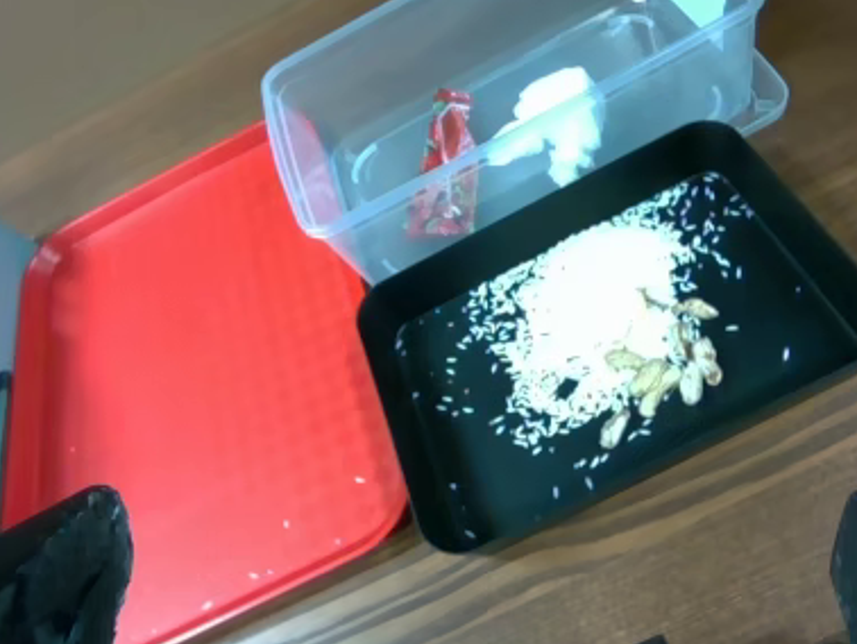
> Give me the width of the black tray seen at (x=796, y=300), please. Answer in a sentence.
The width of the black tray seen at (x=796, y=300) is 18.3 cm.
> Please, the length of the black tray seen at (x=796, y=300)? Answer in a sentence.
From one end to the other, the black tray seen at (x=796, y=300) is roughly 27.1 cm.
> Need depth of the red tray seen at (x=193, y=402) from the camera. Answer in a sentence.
Along the camera's viewing axis, the red tray seen at (x=193, y=402) is 52.6 cm out.
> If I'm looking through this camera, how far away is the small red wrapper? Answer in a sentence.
The small red wrapper appears at a camera distance of 45.4 cm.
